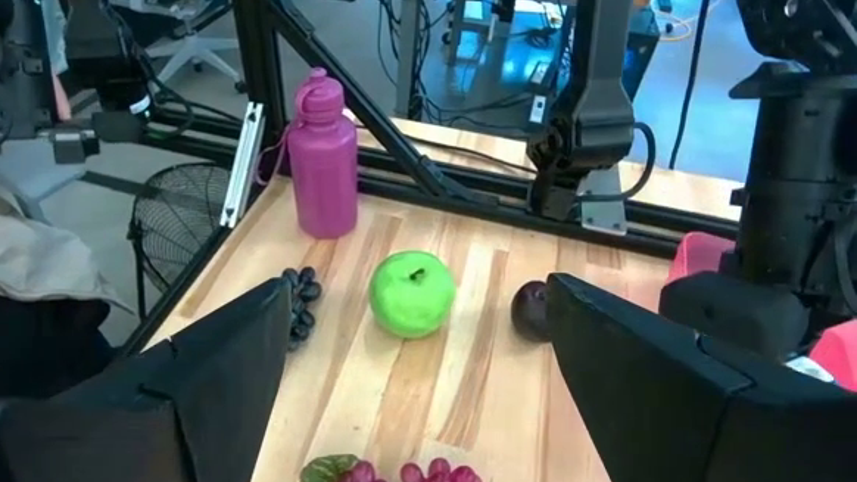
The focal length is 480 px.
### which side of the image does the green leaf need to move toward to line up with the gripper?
Right

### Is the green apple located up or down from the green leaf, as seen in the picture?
Up

